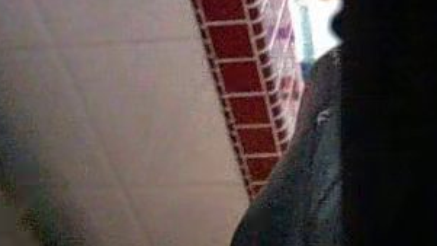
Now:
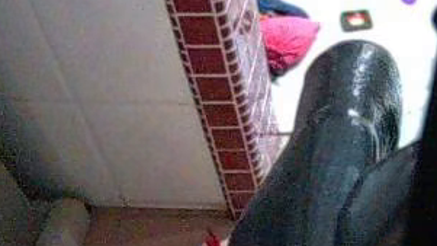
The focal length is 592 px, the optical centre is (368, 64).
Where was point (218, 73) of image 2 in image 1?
[269, 152]
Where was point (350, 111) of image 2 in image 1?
moved
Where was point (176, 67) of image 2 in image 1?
[225, 148]
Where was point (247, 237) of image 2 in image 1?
on the gripper
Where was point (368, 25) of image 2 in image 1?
hidden
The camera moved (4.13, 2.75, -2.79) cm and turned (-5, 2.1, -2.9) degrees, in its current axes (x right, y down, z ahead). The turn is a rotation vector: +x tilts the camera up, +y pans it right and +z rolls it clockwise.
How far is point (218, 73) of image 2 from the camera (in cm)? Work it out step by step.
Same point in image 1: (269, 152)
Lens distortion: small
Without the rotation = (269, 152) rotated by (5, -2.1, 2.9) degrees = (244, 95)
Parallax in x = 244 - 218 = 26 px
Pixels from centre = 244 - 368 = -124 px
Depth = (focal length · move right - pixels from centre · move ahead) / parallax = (592 · 4.13 - (-124) · (-2.79)) / 26 = (2444.96 - 345.96) / 26 = 2099 / 26 = 80.7 cm
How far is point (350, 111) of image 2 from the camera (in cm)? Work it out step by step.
Same point in image 1: it moved, so can't triangulate
Depth by eye ≈ 8.3 cm
